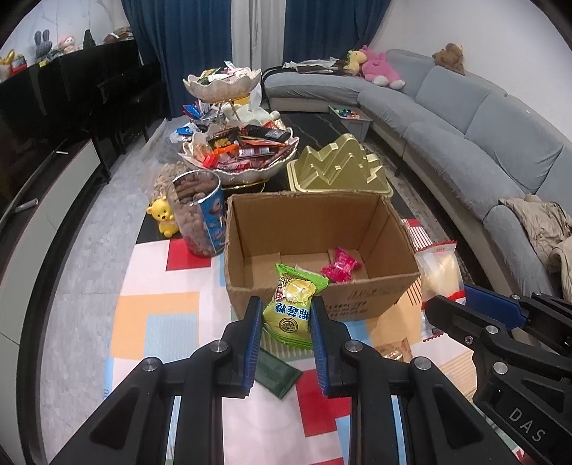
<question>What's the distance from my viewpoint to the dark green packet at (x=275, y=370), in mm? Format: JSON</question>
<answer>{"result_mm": 290}</answer>
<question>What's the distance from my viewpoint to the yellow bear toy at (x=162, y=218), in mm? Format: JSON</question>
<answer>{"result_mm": 431}</answer>
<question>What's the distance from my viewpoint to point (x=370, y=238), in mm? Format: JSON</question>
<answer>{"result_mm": 388}</answer>
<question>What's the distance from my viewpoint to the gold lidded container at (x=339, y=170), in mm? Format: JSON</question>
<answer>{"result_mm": 399}</answer>
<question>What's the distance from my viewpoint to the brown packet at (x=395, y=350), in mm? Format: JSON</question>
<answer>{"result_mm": 285}</answer>
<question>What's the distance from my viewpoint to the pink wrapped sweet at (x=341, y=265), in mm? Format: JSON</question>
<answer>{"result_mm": 374}</answer>
